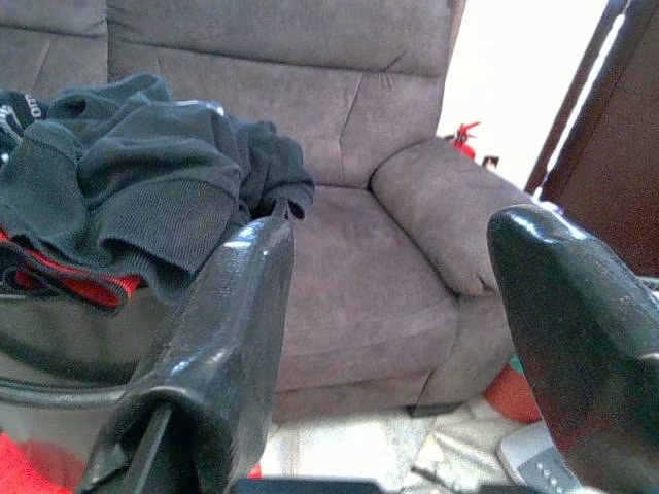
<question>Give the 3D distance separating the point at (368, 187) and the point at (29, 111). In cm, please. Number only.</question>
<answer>90.7</answer>
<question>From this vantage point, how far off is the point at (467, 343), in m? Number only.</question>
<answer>0.885</answer>
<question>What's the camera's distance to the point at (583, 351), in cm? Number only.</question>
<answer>6.6</answer>
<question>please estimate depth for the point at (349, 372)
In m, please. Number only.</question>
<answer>0.809</answer>
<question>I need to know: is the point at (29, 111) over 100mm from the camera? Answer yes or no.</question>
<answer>Yes.</answer>
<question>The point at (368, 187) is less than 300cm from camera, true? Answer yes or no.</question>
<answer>Yes.</answer>
